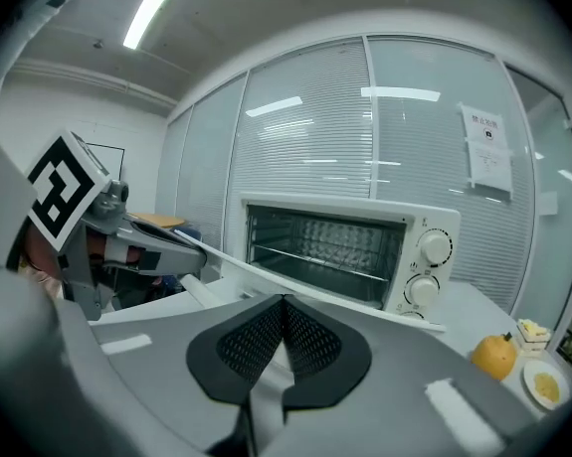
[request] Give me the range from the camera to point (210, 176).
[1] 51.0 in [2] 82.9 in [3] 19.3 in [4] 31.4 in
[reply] [1] 51.0 in
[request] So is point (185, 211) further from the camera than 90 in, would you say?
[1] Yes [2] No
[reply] [2] No
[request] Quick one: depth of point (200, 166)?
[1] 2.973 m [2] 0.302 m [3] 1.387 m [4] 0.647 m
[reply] [3] 1.387 m
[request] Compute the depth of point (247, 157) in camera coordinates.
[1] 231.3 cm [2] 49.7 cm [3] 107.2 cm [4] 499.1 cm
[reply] [3] 107.2 cm
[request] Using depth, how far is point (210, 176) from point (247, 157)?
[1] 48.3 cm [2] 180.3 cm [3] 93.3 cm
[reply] [1] 48.3 cm
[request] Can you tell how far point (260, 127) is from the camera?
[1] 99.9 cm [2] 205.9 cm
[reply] [1] 99.9 cm
